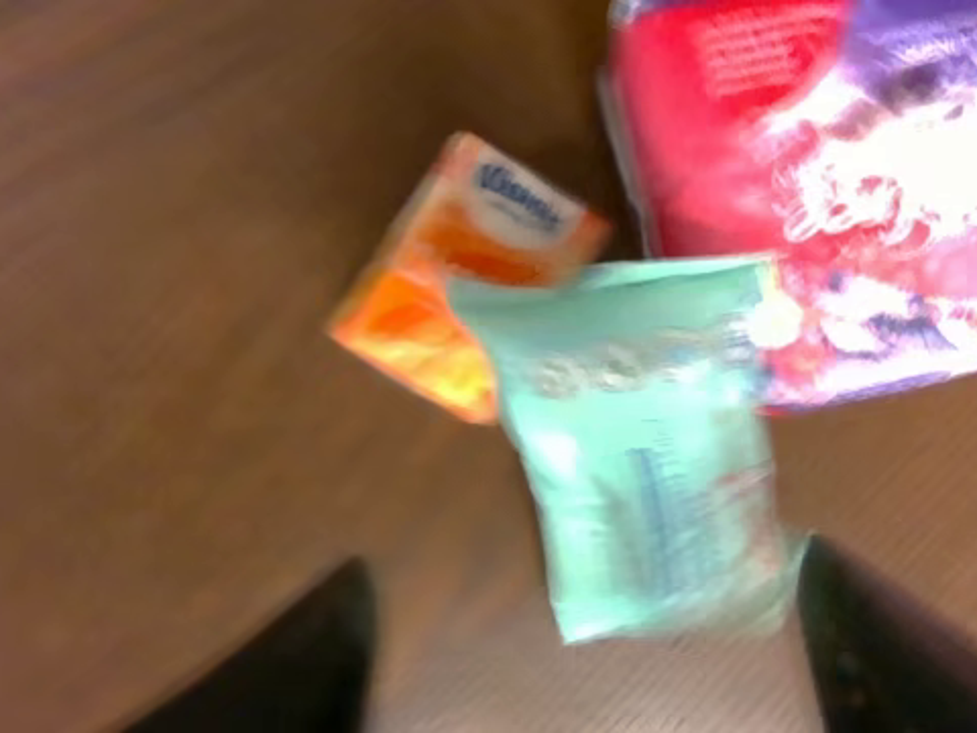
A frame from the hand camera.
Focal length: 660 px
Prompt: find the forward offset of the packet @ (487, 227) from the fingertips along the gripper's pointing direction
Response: 12.5 centimeters

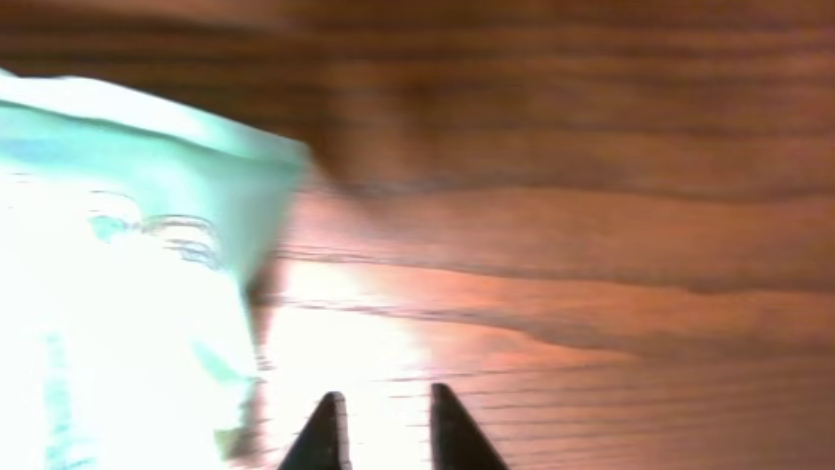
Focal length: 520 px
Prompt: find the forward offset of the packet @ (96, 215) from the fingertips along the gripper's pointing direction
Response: 4.7 centimeters

